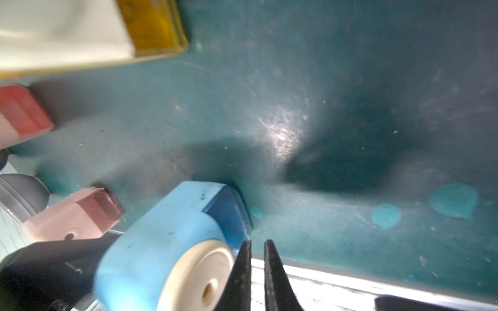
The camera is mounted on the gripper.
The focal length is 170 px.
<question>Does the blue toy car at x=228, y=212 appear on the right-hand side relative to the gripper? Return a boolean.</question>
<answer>false</answer>
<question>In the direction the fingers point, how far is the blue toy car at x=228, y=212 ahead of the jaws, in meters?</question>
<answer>0.032 meters</answer>
